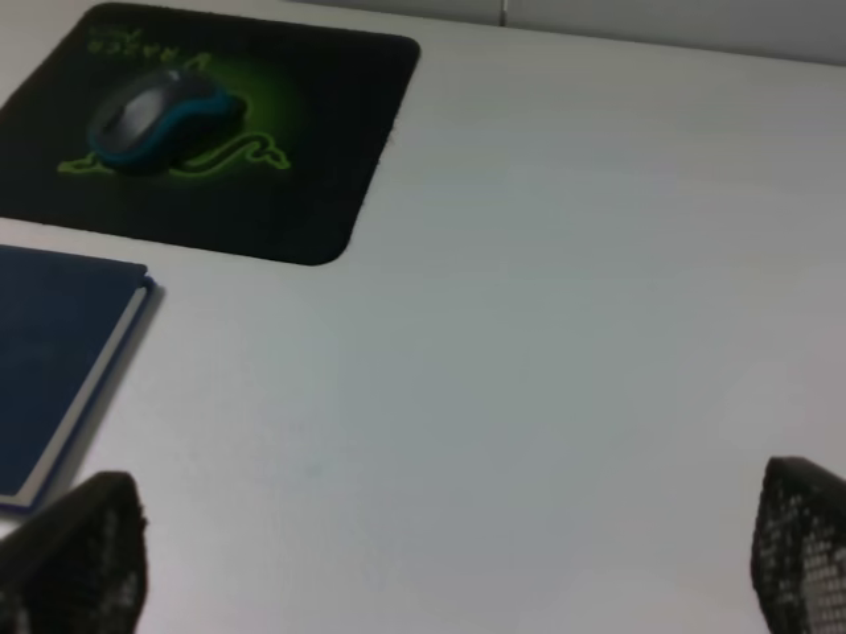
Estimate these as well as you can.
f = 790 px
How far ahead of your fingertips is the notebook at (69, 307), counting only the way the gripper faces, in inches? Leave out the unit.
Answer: 12.7
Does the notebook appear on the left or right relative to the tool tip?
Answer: left
